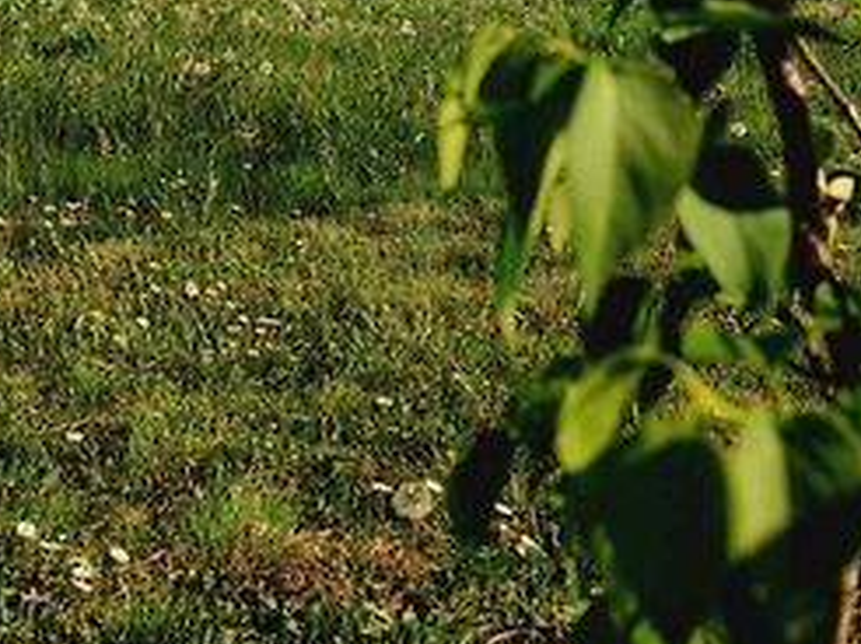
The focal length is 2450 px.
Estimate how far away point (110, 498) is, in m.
0.939
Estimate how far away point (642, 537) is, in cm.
74.6
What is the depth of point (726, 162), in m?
0.757
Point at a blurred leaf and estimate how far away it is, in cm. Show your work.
Position in the image: (624, 162)
Edges: (593, 299), (645, 68)
Size in the image = √((645 - 593)² + (299 - 68)²) = 237 px
Physical size ≈ 7.2 cm
Depth = focal length × physical size / size in the image = 2450 × 7.2 / 237 = 74.4 cm
